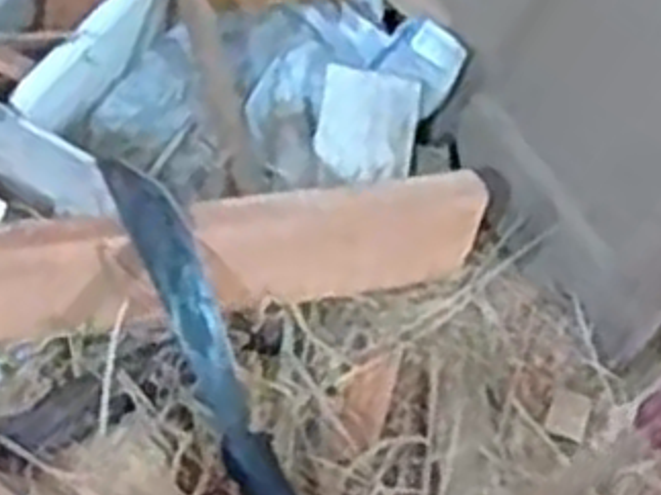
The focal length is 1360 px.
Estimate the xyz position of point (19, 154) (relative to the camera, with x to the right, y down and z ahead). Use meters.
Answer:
(-0.246, -0.074, 1.072)

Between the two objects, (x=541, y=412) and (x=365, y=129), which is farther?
(x=365, y=129)

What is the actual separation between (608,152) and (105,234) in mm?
410

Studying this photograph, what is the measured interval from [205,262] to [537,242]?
293mm

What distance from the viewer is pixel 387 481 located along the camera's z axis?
1.03 meters

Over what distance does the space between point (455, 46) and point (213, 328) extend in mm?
354

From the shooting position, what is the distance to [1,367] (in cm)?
102.2

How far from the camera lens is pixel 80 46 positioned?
3.671ft

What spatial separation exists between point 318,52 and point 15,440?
516mm

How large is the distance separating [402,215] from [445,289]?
79 mm

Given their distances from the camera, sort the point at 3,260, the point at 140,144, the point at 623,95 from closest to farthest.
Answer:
the point at 3,260, the point at 623,95, the point at 140,144

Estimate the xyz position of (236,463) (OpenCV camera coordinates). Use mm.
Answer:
(-69, 158, 988)

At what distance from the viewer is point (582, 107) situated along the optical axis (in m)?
1.14

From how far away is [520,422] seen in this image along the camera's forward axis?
1078 millimetres

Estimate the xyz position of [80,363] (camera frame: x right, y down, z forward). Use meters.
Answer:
(-0.193, 0.090, 1.046)

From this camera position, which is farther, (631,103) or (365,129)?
(365,129)

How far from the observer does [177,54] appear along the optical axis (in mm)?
1268

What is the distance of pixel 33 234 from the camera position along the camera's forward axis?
1009mm

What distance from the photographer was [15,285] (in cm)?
102.1

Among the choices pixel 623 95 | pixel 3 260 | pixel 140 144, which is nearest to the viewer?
pixel 3 260

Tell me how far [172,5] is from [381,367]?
0.40 metres

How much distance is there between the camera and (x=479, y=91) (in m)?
1.23

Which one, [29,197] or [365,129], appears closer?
[29,197]
